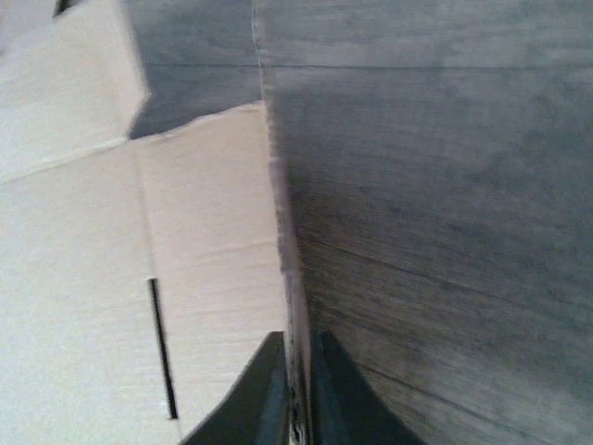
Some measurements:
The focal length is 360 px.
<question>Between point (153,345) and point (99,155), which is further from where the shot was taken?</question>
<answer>Point (99,155).</answer>
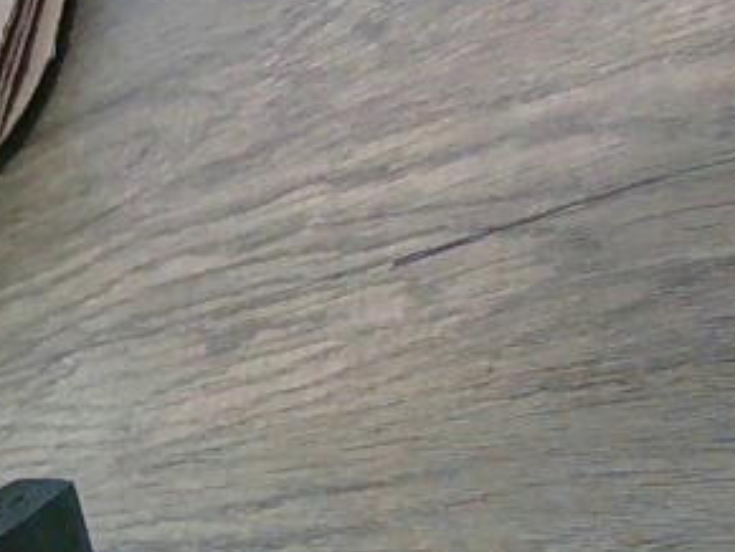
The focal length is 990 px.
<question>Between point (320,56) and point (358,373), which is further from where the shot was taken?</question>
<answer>Point (320,56).</answer>
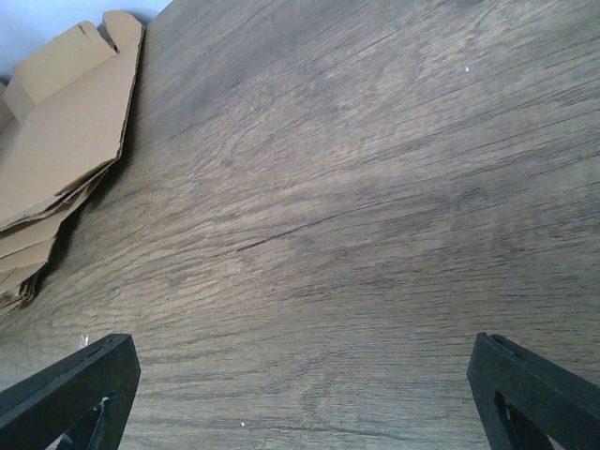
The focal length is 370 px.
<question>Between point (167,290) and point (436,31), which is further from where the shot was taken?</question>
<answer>Point (167,290).</answer>
